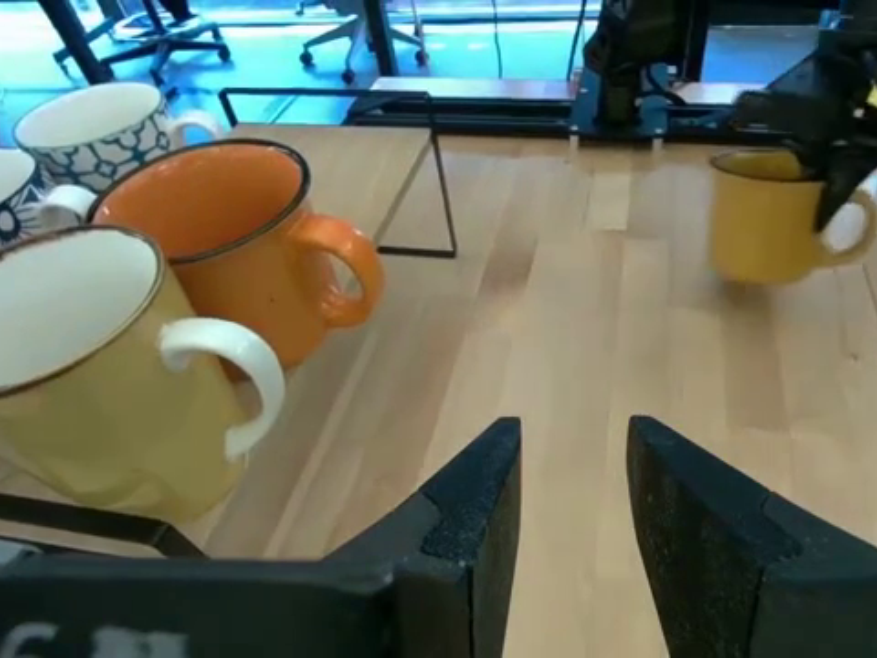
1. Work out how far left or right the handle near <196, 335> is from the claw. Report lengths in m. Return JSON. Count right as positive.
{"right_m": -0.133}
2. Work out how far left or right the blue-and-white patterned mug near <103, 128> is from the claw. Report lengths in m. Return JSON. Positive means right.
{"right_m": -0.254}
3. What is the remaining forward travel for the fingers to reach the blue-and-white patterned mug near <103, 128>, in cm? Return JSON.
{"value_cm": 26.6}
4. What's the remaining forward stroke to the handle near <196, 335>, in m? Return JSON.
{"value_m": 0.114}
